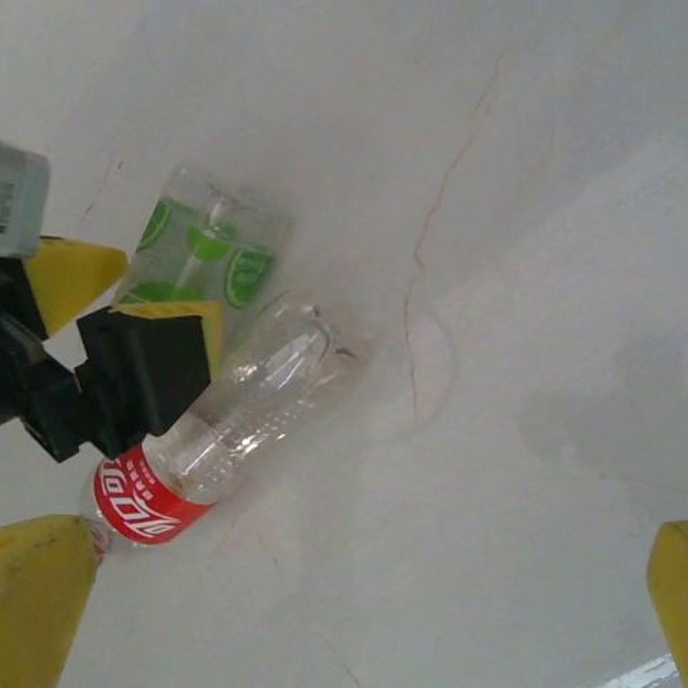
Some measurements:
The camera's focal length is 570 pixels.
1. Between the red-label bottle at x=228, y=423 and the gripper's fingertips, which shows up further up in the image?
The red-label bottle at x=228, y=423.
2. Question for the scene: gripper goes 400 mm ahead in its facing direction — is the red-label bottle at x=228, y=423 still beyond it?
Nope.
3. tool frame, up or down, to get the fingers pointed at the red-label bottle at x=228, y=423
Down.
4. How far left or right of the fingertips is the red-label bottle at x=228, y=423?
71 mm to the left.
